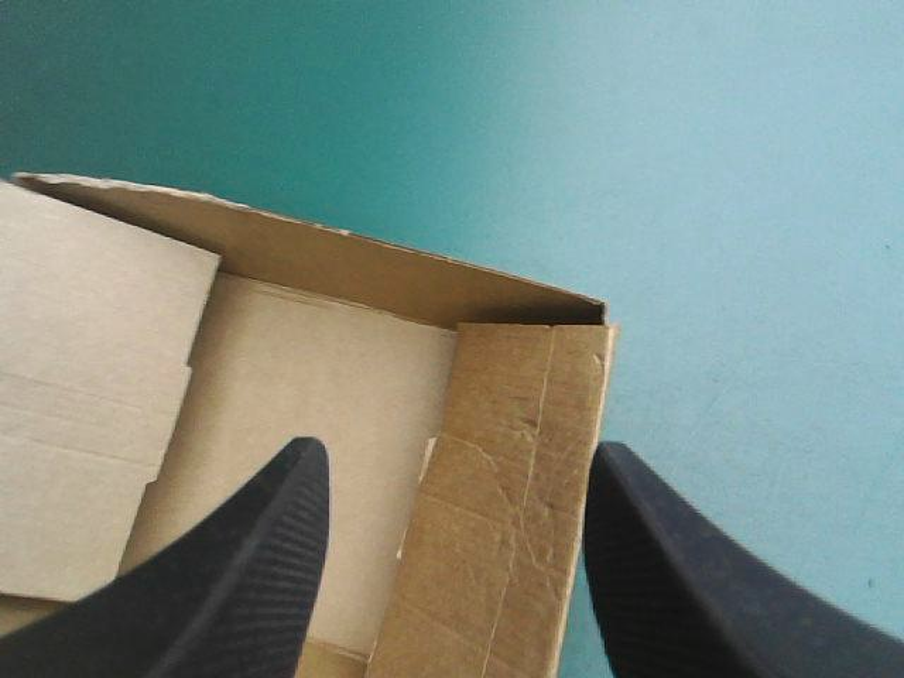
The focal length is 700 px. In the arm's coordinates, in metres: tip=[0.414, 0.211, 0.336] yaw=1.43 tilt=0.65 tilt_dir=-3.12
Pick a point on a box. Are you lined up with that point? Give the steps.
Box: pixel (447, 377)
Spot straight below the gripper: (504, 501)
Error right in the picture ≈ -0.026 m
Error up in the picture ≈ 0.058 m
Picture right, in the arm's axes = (cos(yaw), sin(yaw)) = (cos(1.43), sin(1.43)) = (0.140, 0.990)
Picture up, in the arm's axes = (-sin(yaw), cos(yaw)) = (-0.990, 0.140)
Move = error right · picture right + error up · picture up = -0.026 · (0.140, 0.990) + 0.058 · (-0.990, 0.140) = (-0.061, -0.018) m
Goal = tip + move = (0.414, 0.211) + (-0.061, -0.018) = (0.353, 0.193) m
Distance to move = √((-0.061)² + (-0.018)²) = 0.064 m
Lined up (within 0.02 m)? 0.064 ≥ 0.02, so no
